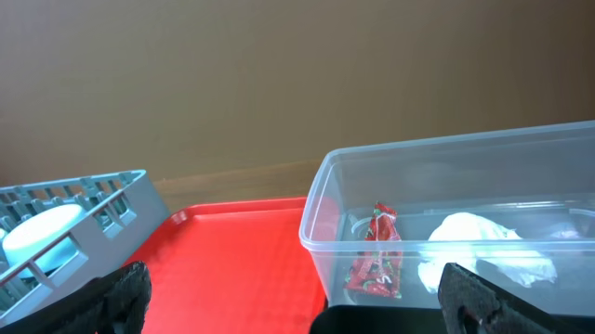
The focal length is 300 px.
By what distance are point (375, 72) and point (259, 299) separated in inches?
16.83

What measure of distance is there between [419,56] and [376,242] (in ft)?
1.371

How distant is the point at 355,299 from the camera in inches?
10.45

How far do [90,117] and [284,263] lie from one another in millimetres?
614

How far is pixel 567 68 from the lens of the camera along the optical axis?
1.620 ft

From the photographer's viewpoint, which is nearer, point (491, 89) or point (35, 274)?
point (35, 274)

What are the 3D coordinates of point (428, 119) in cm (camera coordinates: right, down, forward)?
(25.2, -8.9, 56.8)

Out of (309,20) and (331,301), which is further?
(309,20)

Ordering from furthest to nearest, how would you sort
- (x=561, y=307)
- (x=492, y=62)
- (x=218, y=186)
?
(x=218, y=186), (x=492, y=62), (x=561, y=307)

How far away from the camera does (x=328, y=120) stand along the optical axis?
0.603 meters

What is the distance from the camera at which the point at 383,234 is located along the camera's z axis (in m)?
0.349

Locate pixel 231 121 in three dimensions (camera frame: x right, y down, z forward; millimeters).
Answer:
(-133, -95, 640)

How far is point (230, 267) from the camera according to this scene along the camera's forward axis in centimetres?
38.6

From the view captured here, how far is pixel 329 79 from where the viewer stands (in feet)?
1.863

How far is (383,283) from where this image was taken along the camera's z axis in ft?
0.808

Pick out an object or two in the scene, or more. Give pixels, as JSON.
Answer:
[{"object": "clear tub", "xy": [446, 167]}]

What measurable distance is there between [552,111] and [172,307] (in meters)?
0.674

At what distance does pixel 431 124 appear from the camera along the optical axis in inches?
22.51
